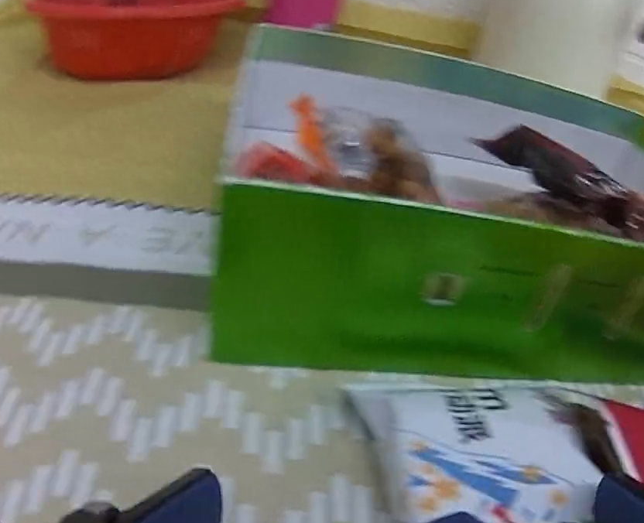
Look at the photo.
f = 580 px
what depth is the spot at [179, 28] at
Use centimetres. Approx. 39.0 centimetres
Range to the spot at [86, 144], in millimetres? Approx. 317 millimetres
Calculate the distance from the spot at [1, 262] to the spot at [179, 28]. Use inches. Approx. 9.4 inches
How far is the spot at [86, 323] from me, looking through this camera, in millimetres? Approx. 201 millimetres
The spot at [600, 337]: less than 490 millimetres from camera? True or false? True
